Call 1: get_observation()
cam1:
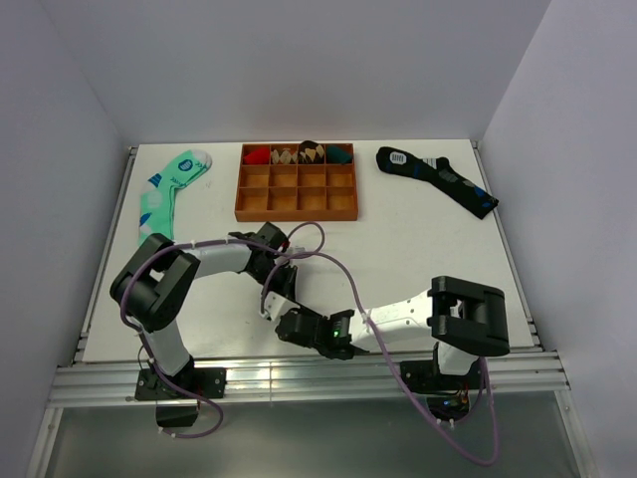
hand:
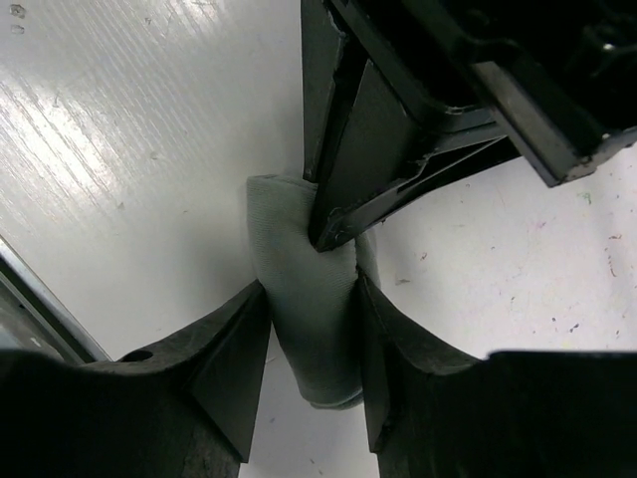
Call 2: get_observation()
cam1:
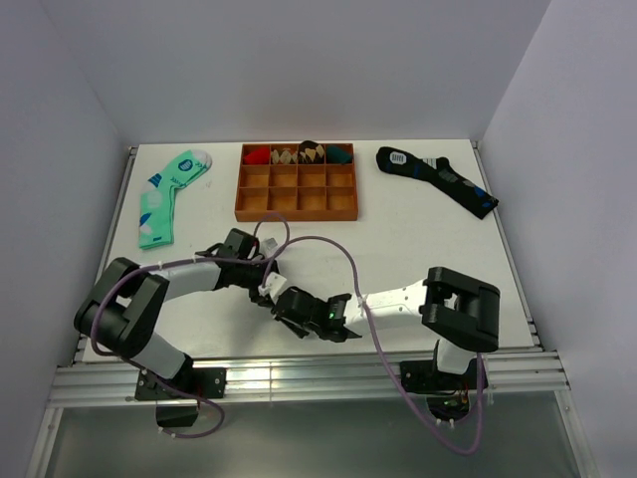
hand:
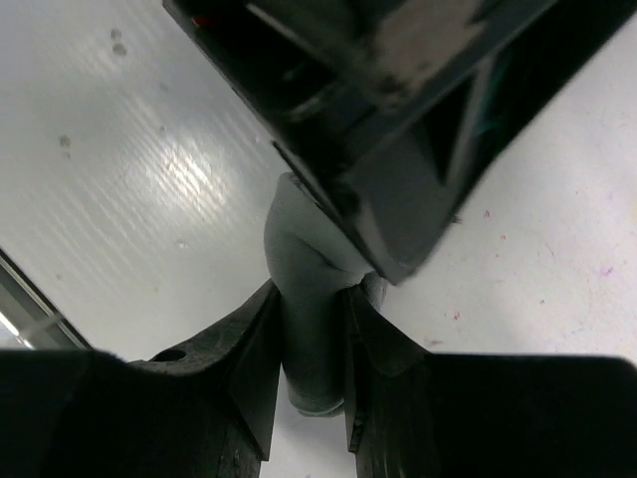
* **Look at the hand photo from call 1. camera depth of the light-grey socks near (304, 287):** 13.4 centimetres
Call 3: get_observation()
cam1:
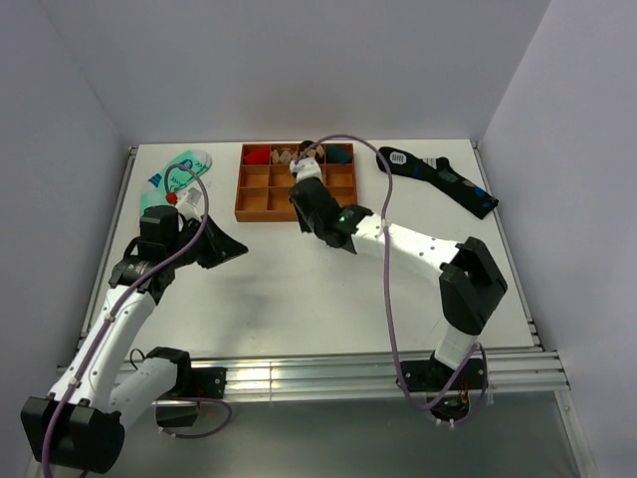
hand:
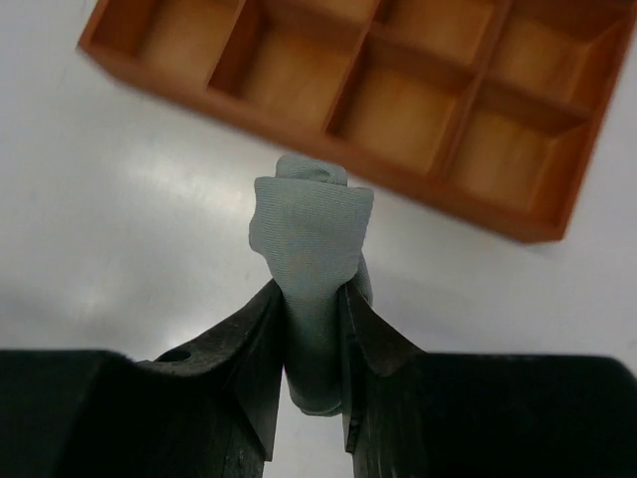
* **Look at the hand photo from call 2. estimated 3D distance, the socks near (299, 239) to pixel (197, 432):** 6.7 centimetres
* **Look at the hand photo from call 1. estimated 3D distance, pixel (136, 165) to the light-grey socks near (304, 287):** 7.1 centimetres
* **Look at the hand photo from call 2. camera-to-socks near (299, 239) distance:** 11.8 centimetres
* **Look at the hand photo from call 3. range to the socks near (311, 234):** 11.8 centimetres
